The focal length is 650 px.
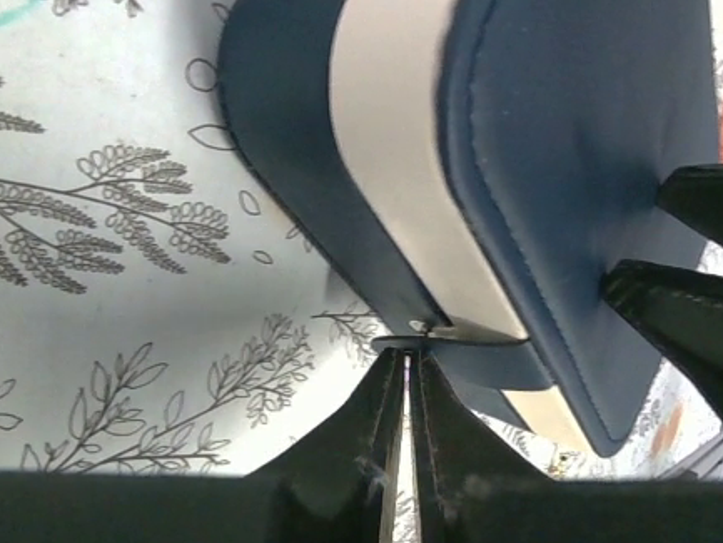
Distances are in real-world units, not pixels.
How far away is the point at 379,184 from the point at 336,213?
0.019m

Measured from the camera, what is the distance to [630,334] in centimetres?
16.8

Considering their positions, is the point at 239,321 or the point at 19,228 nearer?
the point at 19,228

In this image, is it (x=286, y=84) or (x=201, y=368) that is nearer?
(x=286, y=84)

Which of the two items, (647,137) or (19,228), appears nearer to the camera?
(19,228)

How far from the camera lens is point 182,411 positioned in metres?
0.130

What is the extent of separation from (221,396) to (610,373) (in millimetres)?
96

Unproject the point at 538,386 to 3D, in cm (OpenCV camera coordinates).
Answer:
(4.0, 2.6, 14.2)

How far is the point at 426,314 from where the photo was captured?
13.9 centimetres

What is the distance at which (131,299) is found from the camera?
0.383ft

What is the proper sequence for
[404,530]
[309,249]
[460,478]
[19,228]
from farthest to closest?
[404,530] → [309,249] → [19,228] → [460,478]

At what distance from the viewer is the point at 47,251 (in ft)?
0.342

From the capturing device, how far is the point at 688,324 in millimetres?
134

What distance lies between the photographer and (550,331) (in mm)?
128

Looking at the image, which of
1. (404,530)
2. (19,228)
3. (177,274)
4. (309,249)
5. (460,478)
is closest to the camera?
(460,478)

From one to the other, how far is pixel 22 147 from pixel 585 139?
0.094 m

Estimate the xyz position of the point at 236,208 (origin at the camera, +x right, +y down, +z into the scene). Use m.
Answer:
(-0.024, -0.012, 0.129)

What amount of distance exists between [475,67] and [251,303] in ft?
0.232

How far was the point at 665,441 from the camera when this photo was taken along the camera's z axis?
0.465 m

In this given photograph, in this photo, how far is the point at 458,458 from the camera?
0.279 feet

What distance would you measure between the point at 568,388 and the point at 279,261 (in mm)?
70

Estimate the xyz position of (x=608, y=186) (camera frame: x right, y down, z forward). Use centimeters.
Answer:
(5.2, -1.8, 13.4)

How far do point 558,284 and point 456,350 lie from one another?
0.099 feet
